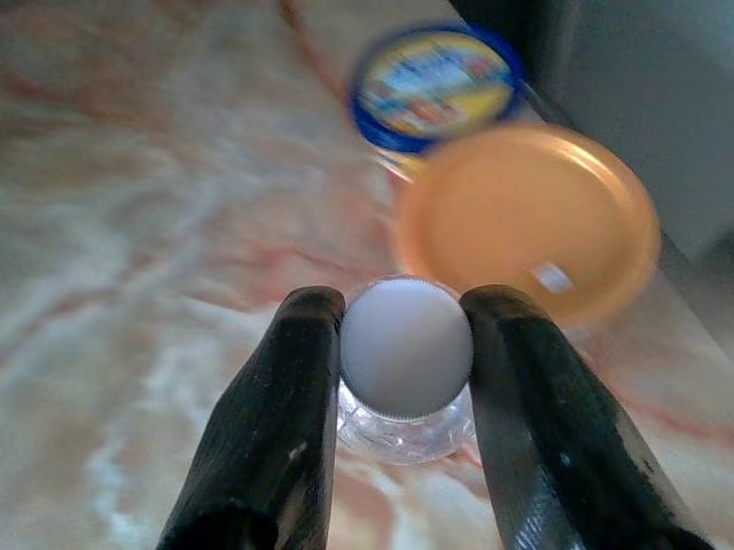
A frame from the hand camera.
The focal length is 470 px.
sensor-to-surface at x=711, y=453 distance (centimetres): 22.6
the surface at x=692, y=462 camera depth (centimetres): 22.5
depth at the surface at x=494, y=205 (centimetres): 25.1
